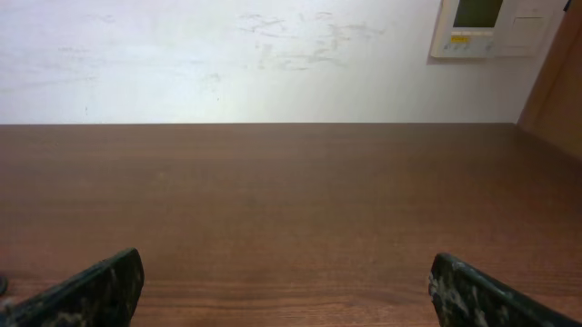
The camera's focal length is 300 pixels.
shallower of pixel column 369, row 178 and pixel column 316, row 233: pixel column 316, row 233
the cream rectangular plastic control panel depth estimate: 54 cm
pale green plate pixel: no pale green plate in view
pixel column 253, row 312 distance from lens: 26 cm
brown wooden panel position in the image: column 556, row 86
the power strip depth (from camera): no power strip visible
